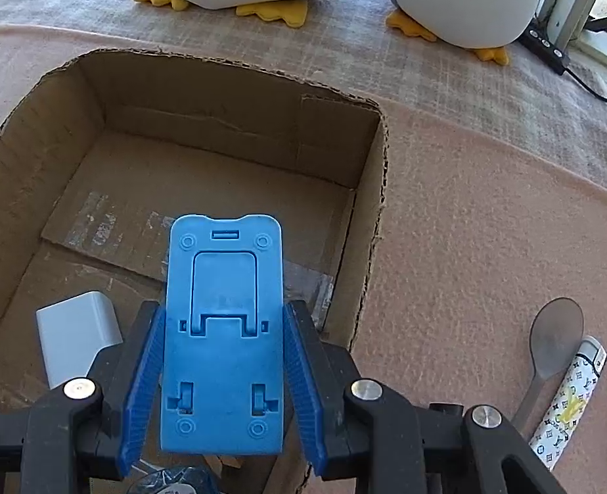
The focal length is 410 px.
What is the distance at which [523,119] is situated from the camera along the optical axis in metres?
0.255

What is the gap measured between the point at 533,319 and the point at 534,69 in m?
0.216

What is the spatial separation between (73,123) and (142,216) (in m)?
0.067

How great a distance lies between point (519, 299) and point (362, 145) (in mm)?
120

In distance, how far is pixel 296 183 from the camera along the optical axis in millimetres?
208

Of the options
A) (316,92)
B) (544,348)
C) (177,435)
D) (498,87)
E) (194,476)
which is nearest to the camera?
(177,435)

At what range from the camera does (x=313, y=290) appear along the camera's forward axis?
0.185 metres

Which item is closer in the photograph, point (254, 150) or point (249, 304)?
point (249, 304)

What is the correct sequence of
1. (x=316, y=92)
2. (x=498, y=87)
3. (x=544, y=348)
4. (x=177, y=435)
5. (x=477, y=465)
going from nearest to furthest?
(x=477, y=465) → (x=177, y=435) → (x=316, y=92) → (x=544, y=348) → (x=498, y=87)

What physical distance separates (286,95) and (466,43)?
0.617 feet

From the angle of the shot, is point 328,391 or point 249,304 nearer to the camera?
point 328,391

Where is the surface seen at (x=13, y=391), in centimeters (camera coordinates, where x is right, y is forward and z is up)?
(-13.7, 15.3, -7.6)

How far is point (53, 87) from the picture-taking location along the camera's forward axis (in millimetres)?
165

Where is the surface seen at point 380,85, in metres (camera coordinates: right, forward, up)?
(0.055, 0.254, 0.105)

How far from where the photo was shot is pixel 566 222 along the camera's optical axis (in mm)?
221

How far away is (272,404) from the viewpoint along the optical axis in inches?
4.40

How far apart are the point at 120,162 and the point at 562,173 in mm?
282

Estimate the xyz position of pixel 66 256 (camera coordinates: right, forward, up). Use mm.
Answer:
(-121, 183, -7)

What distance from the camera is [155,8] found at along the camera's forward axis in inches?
11.01

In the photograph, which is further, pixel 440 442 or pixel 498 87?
pixel 498 87

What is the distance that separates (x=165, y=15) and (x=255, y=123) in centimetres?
17.4

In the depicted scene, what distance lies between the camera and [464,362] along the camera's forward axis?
0.603ft

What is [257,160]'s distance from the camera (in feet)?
0.689
